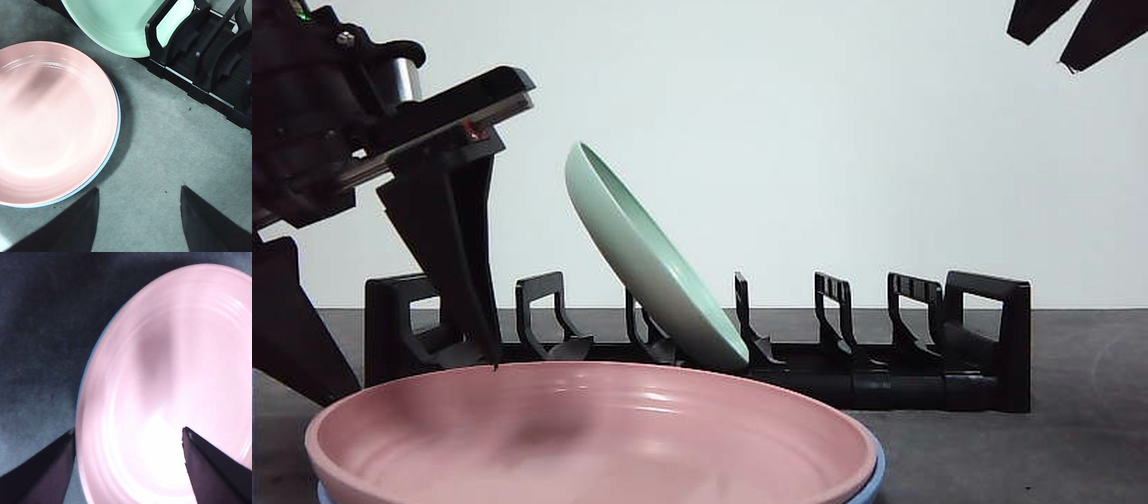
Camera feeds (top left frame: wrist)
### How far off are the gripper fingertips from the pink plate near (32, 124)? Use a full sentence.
The pink plate near (32, 124) sits 9.6 in from the gripper's fingertips.

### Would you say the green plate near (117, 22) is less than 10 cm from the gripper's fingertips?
No

